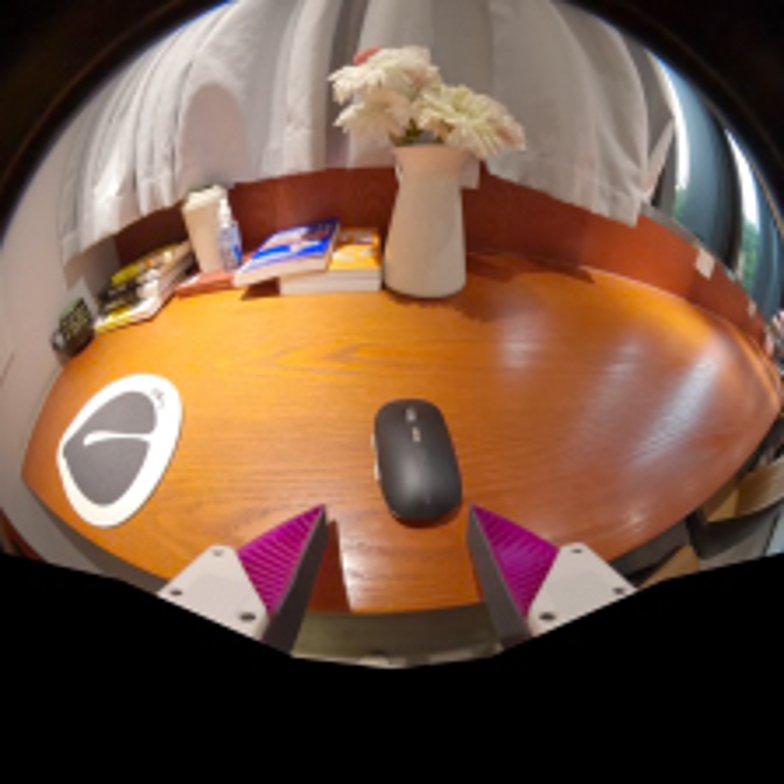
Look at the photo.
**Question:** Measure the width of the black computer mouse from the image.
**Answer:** around 5.4 cm

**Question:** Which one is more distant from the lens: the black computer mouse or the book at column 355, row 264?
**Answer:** the book

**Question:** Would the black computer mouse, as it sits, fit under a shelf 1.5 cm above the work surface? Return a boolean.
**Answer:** false

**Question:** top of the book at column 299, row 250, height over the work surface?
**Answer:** around 6.1 cm

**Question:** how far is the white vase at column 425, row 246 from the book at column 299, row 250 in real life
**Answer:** around 19.0 cm

